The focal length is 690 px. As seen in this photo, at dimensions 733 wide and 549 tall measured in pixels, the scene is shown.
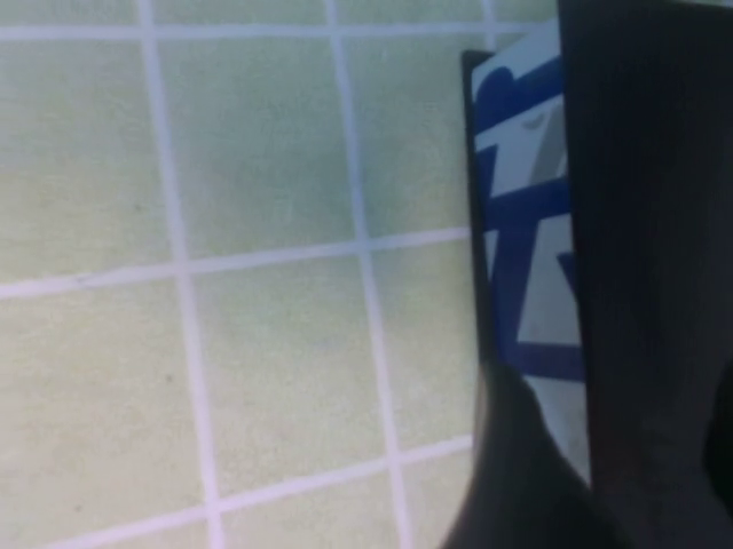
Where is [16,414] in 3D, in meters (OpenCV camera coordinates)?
(-0.064, 0.023, 0.128)

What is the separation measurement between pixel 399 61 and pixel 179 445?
0.098 metres

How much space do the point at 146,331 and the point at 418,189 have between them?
6.8 cm

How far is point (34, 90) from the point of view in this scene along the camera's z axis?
0.439 ft

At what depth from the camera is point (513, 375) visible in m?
0.110

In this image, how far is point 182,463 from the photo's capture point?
0.138 metres

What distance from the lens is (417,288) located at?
0.521 feet

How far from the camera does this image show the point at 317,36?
0.155 meters

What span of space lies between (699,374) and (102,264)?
0.385 ft

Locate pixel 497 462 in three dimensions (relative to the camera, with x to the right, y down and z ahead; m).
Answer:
(0.016, 0.021, 0.083)

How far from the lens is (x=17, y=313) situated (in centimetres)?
13.0

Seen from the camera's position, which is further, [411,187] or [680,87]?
[411,187]

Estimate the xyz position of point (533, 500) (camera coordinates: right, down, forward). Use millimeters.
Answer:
(18, 22, 74)

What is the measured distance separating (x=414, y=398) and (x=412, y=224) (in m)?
0.040

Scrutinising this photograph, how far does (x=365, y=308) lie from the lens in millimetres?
154

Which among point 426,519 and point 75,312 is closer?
point 75,312

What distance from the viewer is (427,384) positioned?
0.158m

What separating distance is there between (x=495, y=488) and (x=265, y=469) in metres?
0.077

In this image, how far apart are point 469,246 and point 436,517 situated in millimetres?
63

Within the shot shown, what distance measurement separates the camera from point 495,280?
0.159m
